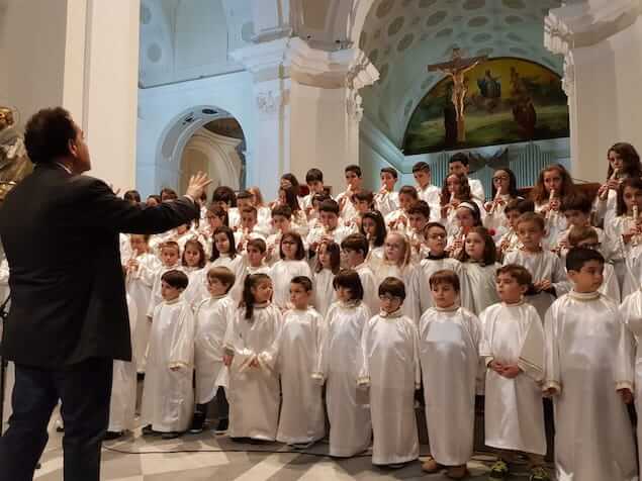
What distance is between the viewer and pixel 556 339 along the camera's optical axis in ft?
12.2

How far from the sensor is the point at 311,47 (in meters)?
11.9

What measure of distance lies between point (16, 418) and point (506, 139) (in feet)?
61.1

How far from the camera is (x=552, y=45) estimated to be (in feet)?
35.3

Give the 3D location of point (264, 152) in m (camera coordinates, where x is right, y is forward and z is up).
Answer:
(-1.07, 11.58, 1.68)

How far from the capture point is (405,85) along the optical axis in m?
18.8

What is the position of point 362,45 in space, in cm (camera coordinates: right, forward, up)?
(98, 1442, 459)

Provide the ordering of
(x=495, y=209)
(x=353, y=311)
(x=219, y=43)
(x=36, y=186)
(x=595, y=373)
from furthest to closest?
(x=219, y=43), (x=495, y=209), (x=353, y=311), (x=595, y=373), (x=36, y=186)

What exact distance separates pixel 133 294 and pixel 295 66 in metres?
7.02

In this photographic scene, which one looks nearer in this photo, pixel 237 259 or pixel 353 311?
pixel 353 311

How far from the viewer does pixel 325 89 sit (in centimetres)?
1212

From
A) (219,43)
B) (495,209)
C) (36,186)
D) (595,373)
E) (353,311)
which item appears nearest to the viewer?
(36,186)

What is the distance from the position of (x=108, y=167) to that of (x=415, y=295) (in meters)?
3.27

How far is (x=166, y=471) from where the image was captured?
3900mm

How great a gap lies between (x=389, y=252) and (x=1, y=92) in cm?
393

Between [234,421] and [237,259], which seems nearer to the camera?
[234,421]

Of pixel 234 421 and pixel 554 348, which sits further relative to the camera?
pixel 234 421

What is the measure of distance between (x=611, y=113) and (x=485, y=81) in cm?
982

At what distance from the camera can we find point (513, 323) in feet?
12.9

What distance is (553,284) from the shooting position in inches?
168

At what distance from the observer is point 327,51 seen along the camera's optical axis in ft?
39.1

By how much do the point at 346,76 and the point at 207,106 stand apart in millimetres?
3662

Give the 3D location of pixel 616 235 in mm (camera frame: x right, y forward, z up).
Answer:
(2123, 4395, 33)
